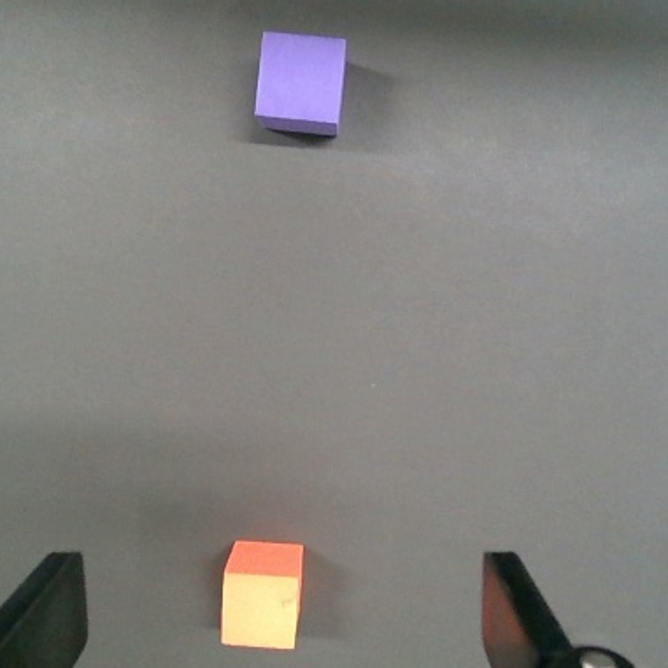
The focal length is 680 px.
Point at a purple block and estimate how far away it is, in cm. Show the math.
Location: (300, 81)
Endpoints: (257, 79), (343, 88)
Apparent size = √((343 − 257)² + (88 − 79)²) = 86 px
Real size ≈ 6.3 cm
Depth = focal length × real size / apparent size = 680 × 6.3 / 86 = 49.8 cm
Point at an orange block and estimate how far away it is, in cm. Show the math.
Location: (262, 596)
Endpoints: (258, 645), (265, 542)
Apparent size = √((265 − 258)² + (645 − 542)²) = 103 px
Real size ≈ 8.2 cm
Depth = focal length × real size / apparent size = 680 × 8.2 / 103 = 54.1 cm
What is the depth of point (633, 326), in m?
0.56
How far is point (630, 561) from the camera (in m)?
0.59
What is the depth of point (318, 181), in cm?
56.0
